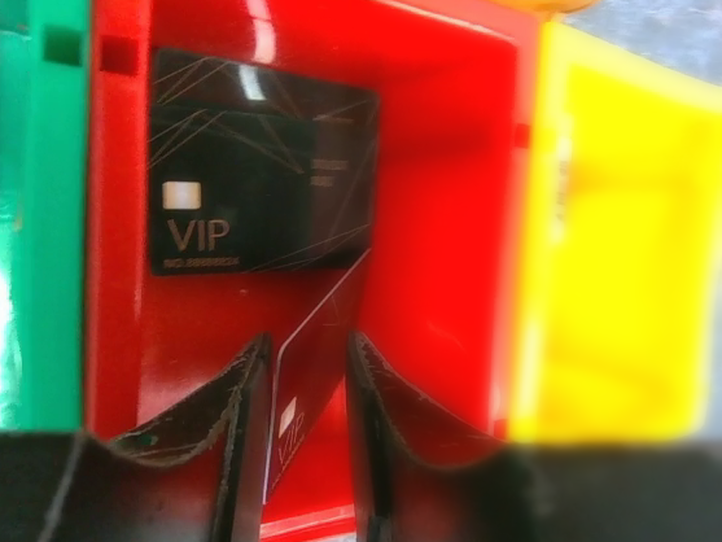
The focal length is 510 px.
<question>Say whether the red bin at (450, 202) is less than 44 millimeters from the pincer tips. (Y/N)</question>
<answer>N</answer>
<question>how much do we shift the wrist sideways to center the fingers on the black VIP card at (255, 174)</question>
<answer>18 millimeters left</answer>
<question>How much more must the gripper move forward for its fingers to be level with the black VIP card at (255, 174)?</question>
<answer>60 millimeters</answer>
